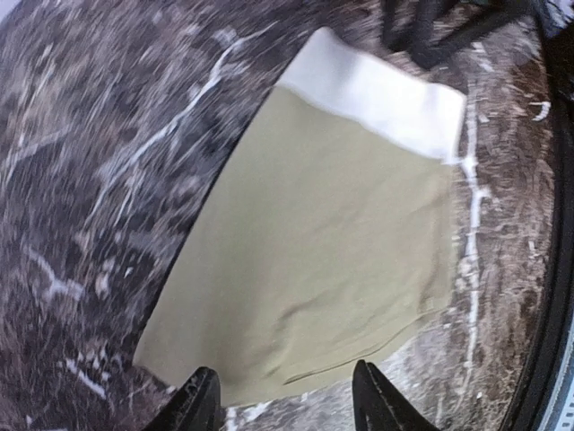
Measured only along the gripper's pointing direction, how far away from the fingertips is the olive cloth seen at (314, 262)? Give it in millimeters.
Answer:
102
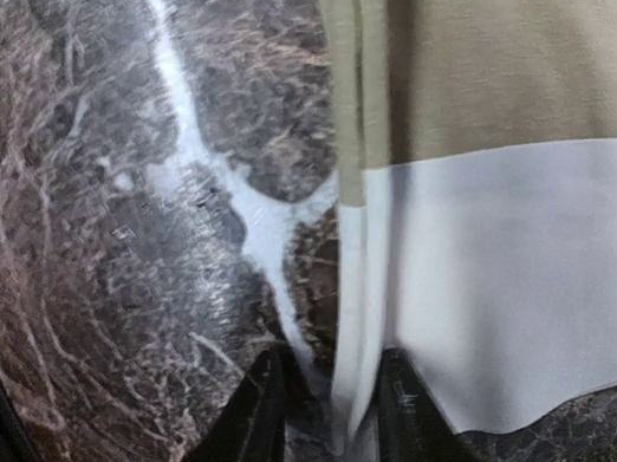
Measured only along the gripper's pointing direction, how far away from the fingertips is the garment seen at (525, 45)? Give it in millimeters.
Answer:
29
